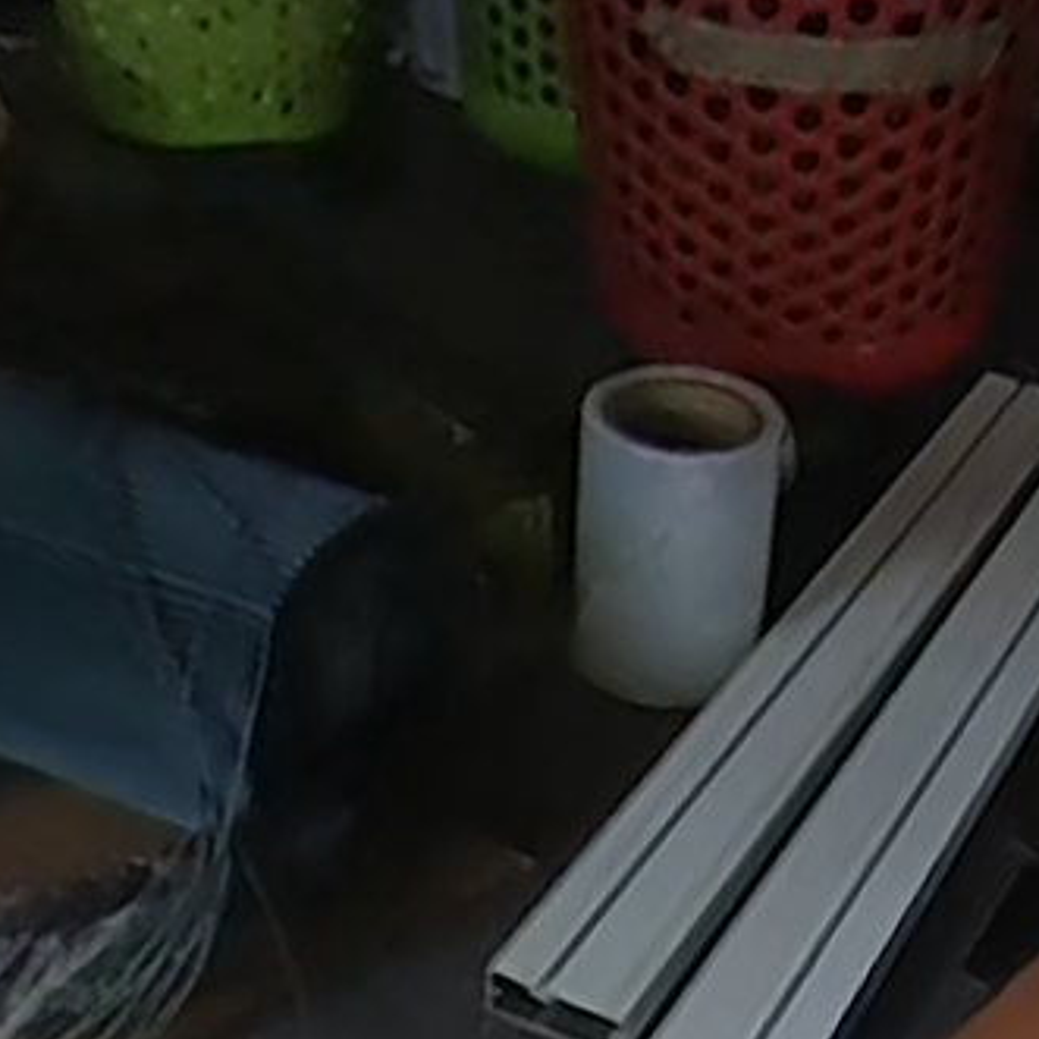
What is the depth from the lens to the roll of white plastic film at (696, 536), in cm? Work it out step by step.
Edge pixels: (687, 365), (674, 709)
True span parallel to the image plane: about 12.5 cm
Span in the image = sqrt((687 - 674)^2 + (709 - 365)^2) = 344 px
Focal length: about 2000 px
Distance = focal length * true span / span in the image = 2000 * 12.5 / 344 = 72.7 cm
